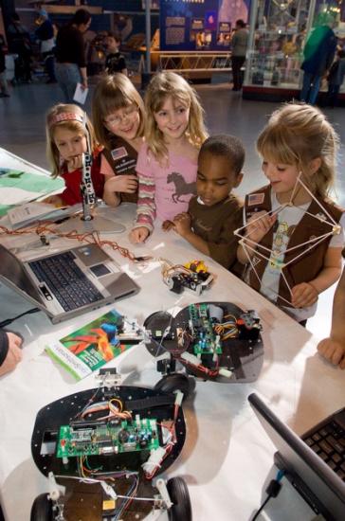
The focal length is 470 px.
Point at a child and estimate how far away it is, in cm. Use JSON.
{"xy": [168, 152], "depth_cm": 154.8}
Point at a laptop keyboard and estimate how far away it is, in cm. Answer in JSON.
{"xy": [65, 280], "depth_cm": 123.2}
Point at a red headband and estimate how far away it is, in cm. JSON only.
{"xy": [65, 117], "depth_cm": 163.0}
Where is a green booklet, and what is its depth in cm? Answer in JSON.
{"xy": [94, 344], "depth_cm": 106.6}
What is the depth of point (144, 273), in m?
1.307
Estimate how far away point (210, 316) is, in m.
1.067
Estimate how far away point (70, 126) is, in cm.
165.5
